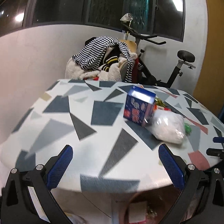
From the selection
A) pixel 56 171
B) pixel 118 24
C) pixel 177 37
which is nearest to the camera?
pixel 56 171

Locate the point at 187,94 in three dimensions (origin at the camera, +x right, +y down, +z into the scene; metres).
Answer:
(0.546, -0.128, 0.619)

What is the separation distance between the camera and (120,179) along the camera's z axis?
17.7 centimetres

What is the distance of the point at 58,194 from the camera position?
455 millimetres

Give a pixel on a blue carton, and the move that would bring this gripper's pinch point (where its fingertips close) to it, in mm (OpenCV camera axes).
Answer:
(138, 107), offset (72, -50, 161)

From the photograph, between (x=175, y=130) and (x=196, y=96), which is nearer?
(x=175, y=130)

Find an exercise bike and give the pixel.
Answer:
(186, 56)

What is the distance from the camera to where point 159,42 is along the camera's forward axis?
3.597 feet

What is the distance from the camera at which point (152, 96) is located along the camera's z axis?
0.893 ft

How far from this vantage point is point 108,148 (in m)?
0.238

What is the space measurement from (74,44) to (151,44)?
997mm

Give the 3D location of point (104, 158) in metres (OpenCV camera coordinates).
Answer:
(-0.016, 0.101, 0.214)

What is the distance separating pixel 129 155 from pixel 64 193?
0.586 m

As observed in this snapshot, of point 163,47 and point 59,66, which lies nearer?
point 59,66

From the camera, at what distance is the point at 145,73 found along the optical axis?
3.807 ft

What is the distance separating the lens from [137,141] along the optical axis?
0.855 feet

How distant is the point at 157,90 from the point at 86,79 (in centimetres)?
57.5

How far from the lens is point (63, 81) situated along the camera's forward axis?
56.8cm

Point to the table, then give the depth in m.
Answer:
(74,141), 0.246 m

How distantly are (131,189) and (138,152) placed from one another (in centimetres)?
9.0
